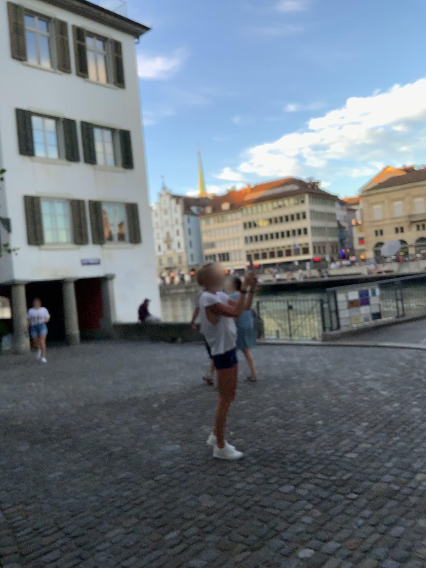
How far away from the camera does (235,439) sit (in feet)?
14.1

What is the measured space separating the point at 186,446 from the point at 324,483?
4.57 ft

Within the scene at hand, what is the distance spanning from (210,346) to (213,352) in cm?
6

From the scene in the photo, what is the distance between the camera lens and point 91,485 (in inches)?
145

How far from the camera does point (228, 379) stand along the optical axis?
394 cm

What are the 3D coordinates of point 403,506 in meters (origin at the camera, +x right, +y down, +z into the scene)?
(1.18, 1.41, 2.96)

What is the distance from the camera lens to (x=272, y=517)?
294cm

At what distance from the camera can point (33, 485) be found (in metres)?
3.84

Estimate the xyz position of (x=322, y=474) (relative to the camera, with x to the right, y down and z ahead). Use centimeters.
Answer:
(80, 143, 348)

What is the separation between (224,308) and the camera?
384 cm

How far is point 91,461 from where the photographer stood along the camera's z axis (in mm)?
4207

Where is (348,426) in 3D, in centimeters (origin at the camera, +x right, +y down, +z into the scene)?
(129, 140, 452)

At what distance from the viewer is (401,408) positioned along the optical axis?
4977mm

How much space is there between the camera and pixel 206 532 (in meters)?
2.84
